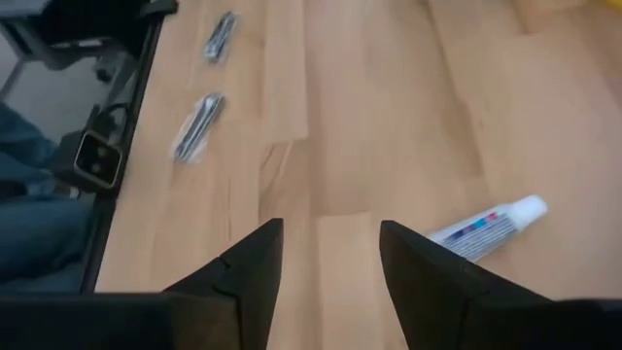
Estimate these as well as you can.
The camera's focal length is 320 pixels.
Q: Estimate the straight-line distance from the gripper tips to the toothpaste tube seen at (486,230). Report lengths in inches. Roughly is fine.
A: Approximately 6 in
